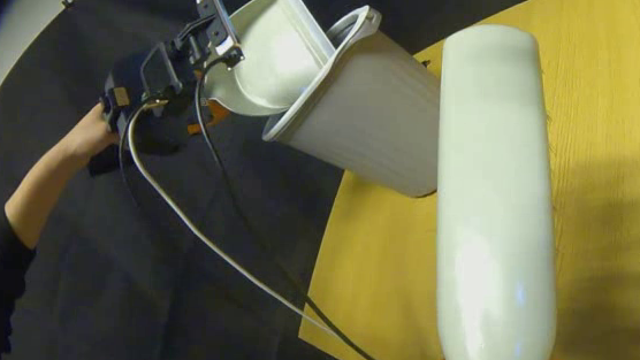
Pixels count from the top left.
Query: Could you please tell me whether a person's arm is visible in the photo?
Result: Yes, at the left
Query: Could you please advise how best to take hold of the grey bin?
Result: Grip it by its rim
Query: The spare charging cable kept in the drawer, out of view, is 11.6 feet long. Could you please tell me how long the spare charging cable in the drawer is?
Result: 11.6 feet
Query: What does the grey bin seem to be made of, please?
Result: Plastic
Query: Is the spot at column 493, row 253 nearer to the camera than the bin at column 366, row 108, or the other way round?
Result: The spot at column 493, row 253.
